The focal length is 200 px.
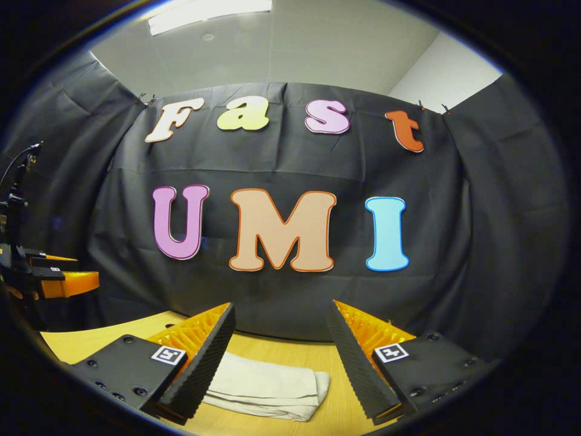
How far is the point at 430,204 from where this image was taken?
0.601 metres

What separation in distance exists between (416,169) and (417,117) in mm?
360

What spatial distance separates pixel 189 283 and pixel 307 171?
0.631 metres

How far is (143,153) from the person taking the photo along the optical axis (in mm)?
606

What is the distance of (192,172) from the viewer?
2.101ft

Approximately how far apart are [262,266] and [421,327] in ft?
2.341

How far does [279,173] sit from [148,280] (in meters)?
0.717

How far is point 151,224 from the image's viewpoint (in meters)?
0.606

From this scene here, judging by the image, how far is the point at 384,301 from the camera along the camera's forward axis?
0.575 meters

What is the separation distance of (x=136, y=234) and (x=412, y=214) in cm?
106.2

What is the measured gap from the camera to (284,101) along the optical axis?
69.6 centimetres

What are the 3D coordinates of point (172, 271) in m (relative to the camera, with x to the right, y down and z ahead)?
(-0.448, 0.231, 0.618)

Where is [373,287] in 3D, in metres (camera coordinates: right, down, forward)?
(0.294, 0.273, 0.595)

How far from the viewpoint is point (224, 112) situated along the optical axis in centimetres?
66.1

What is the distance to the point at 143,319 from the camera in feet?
1.817

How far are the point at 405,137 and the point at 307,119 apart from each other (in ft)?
1.359

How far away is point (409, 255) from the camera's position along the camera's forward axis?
0.595m

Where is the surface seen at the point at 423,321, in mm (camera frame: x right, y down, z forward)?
(540, 461, 532)
